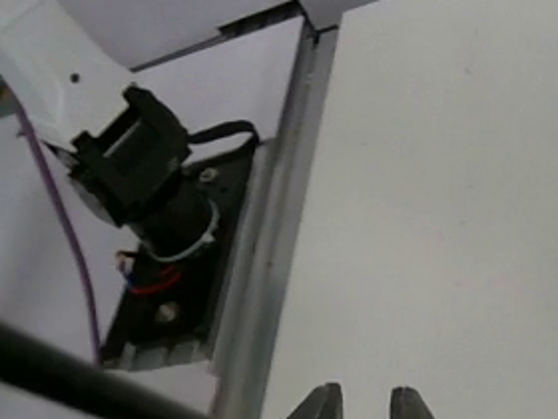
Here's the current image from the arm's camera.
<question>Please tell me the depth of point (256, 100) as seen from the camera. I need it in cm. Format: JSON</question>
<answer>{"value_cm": 77.2}</answer>
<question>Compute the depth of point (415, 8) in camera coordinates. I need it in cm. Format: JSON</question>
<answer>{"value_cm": 75.5}</answer>
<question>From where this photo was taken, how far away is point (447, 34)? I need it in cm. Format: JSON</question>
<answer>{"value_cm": 70.2}</answer>
